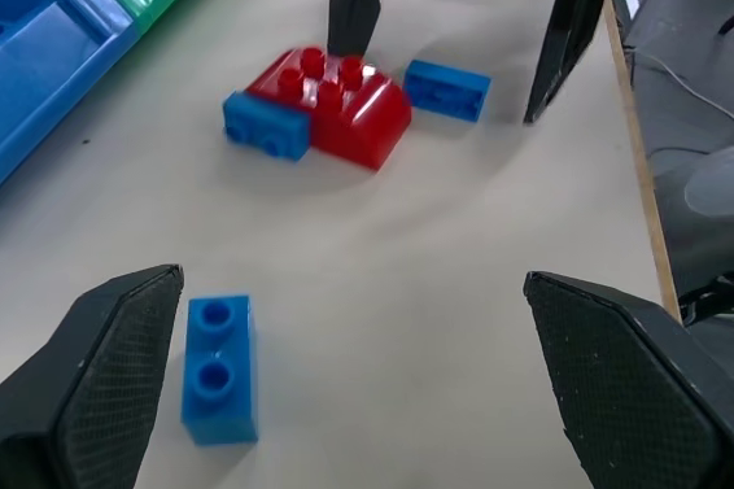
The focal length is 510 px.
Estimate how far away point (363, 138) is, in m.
0.180
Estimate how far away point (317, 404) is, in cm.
13.2
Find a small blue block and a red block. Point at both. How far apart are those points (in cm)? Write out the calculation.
Small blue block: pixel (444, 90), depth ≈ 19.8 cm
Red block: pixel (358, 108), depth ≈ 18.2 cm
Offset in the image plane ≈ 3.6 cm
Depth offset = 19.8 − 18.2 = 1.6 cm
Straight-line distance = √(offset in the image plane² + depth offset²) = √(3.6² + 1.6²) = 3.9 cm
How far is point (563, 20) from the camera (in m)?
0.183
